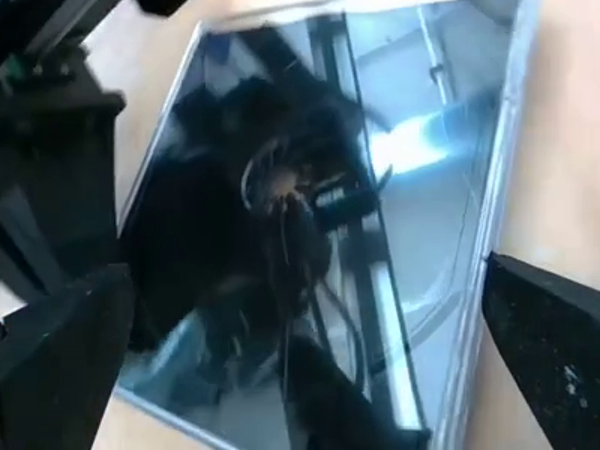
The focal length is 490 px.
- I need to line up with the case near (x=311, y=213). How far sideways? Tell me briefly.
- Estimate: 0.006 metres right.
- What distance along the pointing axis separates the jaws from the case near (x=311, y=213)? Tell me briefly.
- 0.038 metres forward.
